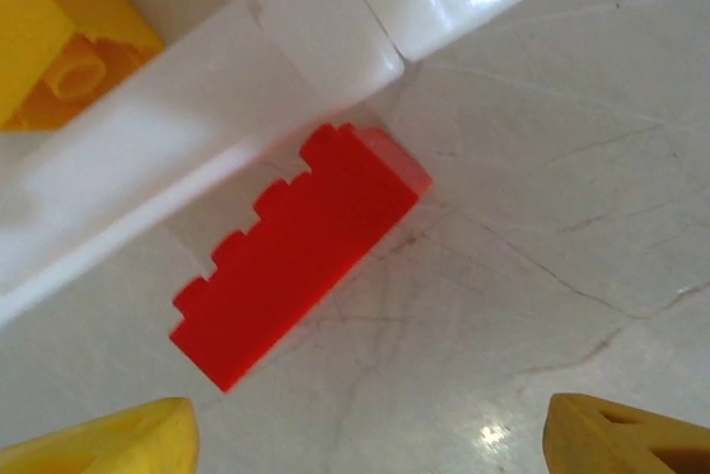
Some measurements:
If air were blown at the yellow lego at pixel (x=52, y=36) from the photo's middle outward, which way would the yellow lego at pixel (x=52, y=36) be pushed, right or left?
Answer:
left
If a robot sorting these two by position mixed up its rule and ordered them right-to-left instead of left-to-right, which comes first, the yellow lego at pixel (x=52, y=36) or the red lego at pixel (x=326, y=217)?
Answer:
the red lego
If a printer prints this photo starting from its bottom edge, which of the yellow lego at pixel (x=52, y=36) or the red lego at pixel (x=326, y=217) gets printed first?
Answer:
the red lego
